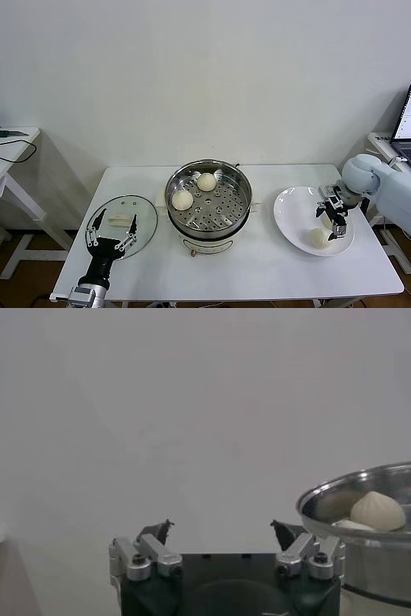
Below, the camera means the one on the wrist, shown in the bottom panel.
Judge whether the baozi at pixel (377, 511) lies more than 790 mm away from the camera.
No

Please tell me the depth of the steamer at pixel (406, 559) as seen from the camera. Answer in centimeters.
Approximately 25.4 cm.

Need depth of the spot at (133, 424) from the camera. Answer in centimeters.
The depth is 62.9 cm.

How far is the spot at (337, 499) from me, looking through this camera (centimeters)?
I'd estimate 45.6 cm.

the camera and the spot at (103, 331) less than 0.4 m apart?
No

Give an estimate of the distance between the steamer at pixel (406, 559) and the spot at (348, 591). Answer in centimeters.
It's about 8.1 cm.

